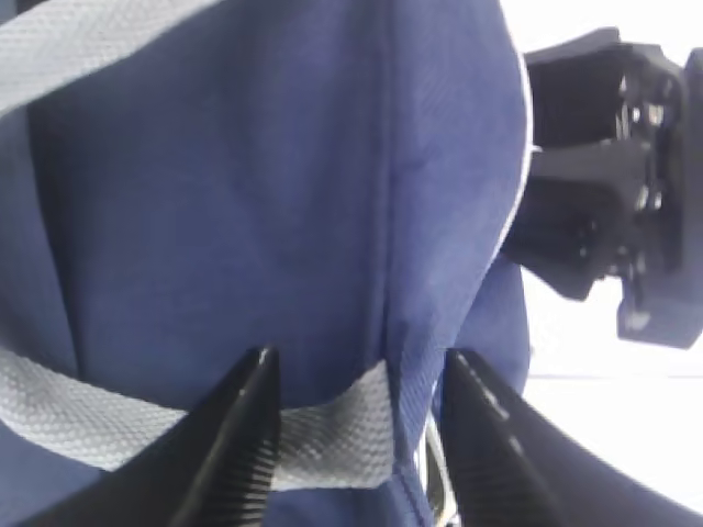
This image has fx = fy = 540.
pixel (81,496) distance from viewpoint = 0.067 m
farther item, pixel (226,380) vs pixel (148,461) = pixel (226,380)
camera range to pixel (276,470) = 0.113 m
